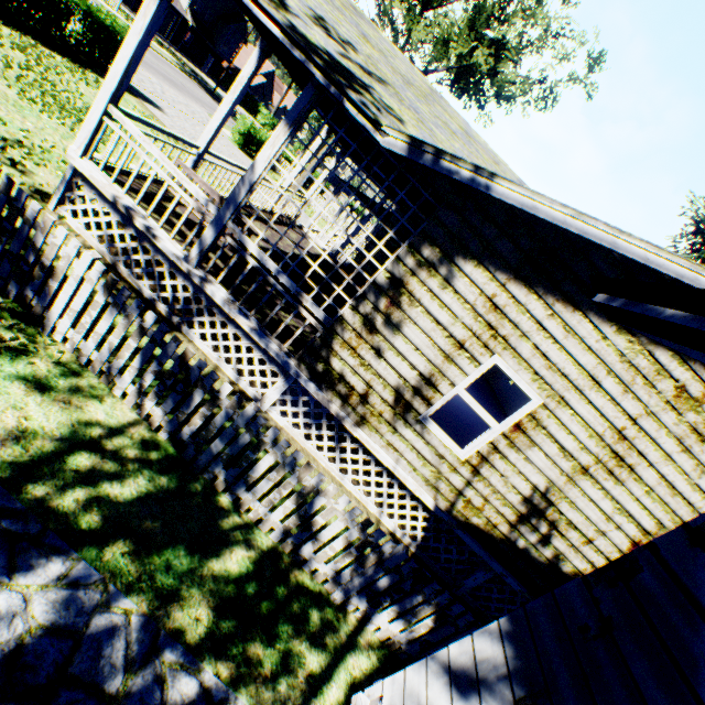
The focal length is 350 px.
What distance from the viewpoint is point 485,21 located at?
21172 millimetres

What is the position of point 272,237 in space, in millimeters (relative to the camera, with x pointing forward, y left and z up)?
(10984, 2489, 3587)

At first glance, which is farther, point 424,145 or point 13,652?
point 424,145

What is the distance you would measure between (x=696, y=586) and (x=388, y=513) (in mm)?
5483

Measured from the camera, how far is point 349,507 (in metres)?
6.19

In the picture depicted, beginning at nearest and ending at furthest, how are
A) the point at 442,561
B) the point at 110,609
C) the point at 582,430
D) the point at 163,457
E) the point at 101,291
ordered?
the point at 110,609 < the point at 101,291 < the point at 163,457 < the point at 582,430 < the point at 442,561

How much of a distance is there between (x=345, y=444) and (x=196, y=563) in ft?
9.93

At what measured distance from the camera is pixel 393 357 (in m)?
5.62

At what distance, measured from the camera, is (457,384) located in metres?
5.54

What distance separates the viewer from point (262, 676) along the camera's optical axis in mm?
3457

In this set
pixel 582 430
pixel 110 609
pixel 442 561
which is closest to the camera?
pixel 110 609

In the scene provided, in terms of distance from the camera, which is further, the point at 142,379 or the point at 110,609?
the point at 142,379

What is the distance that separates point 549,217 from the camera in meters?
4.25

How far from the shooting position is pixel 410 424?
5.87m

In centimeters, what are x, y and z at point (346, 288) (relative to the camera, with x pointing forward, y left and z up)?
(1105, 19, 202)

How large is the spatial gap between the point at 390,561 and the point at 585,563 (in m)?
3.98

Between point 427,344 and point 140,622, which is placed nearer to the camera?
point 140,622

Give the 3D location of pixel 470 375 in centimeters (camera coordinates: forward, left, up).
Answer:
(545, -183, -35)

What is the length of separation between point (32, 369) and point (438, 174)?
5.30m

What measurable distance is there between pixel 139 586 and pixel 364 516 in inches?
150

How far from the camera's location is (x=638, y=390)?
5062 millimetres

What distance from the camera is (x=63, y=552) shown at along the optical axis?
3045 millimetres

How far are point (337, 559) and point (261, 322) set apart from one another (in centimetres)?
401
